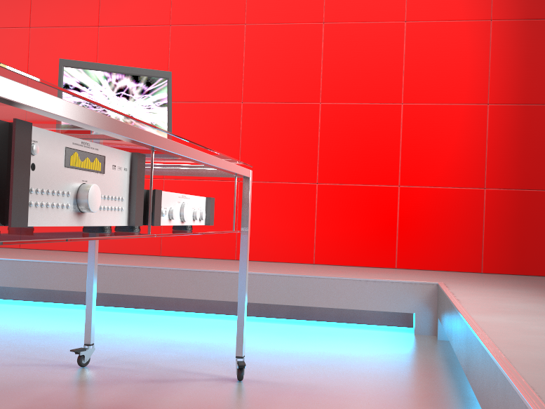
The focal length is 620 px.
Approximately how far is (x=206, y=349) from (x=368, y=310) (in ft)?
3.45

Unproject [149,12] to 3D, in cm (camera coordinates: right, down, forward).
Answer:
(-80, -125, 409)

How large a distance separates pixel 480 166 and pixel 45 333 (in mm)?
2543

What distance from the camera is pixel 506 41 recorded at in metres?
3.66

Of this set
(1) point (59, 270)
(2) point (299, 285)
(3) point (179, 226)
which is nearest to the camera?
(3) point (179, 226)

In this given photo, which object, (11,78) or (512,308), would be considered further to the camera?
(512,308)

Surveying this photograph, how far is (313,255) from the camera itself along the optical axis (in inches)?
151

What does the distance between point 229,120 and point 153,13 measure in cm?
88

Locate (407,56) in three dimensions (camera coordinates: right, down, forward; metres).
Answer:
(0.82, -0.90, 3.77)

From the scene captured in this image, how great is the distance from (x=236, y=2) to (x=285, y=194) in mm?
1270

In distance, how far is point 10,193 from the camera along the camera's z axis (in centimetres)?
81

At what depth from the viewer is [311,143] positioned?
3865 mm

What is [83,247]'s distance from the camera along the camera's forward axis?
4134 mm

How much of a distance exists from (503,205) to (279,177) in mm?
1353

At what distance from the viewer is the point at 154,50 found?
13.4 ft

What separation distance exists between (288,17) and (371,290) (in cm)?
188

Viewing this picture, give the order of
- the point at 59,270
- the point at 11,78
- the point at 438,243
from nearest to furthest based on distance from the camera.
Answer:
1. the point at 11,78
2. the point at 59,270
3. the point at 438,243

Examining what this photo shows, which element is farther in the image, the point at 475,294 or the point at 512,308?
the point at 475,294

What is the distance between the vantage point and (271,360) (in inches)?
90.0

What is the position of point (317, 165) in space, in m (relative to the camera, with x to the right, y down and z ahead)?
(0.28, -0.24, 3.85)

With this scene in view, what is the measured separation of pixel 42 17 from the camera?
4.24 meters

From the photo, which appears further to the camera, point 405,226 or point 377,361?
point 405,226

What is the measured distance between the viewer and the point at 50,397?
5.68ft
